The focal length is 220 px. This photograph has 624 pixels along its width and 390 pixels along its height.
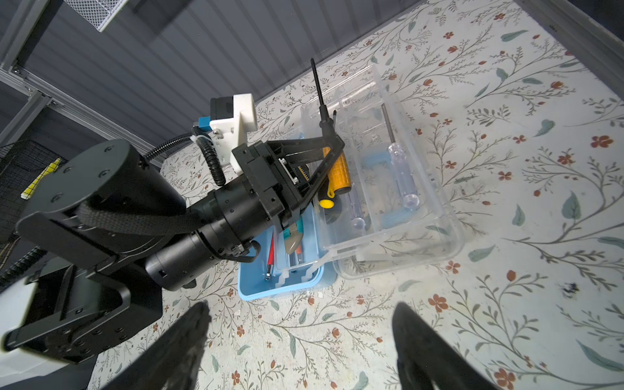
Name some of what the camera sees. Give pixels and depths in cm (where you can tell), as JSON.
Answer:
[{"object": "clear lid", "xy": [425, 232]}, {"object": "orange-handled screwdriver", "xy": [337, 169]}, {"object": "clear-handled screwdriver", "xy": [403, 175]}, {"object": "teal knife", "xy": [292, 236], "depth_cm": 31.8}, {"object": "light-blue box", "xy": [257, 287]}]

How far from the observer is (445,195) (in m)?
0.315

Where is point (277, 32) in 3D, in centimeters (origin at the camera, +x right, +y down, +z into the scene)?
(-6.4, -39.3, 58.3)

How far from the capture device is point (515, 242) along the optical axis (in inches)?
10.11

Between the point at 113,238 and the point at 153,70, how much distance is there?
70.7 cm

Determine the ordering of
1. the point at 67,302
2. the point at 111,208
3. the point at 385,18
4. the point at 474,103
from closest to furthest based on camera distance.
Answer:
1. the point at 111,208
2. the point at 67,302
3. the point at 474,103
4. the point at 385,18

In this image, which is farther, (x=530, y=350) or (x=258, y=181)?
(x=530, y=350)

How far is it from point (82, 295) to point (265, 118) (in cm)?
55.7

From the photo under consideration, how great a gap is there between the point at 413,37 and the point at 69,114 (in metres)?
1.031

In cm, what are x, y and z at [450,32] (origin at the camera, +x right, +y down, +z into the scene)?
(29.1, -28.7, 42.4)

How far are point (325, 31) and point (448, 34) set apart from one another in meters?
0.295

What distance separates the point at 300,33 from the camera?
586mm

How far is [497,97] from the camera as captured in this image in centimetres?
33.2

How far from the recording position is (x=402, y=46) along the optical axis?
476mm

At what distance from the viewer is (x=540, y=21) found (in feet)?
1.132

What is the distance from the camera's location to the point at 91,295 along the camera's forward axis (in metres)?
0.166

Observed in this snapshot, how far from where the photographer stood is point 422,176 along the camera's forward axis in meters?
0.219

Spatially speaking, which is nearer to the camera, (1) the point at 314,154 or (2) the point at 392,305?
(1) the point at 314,154
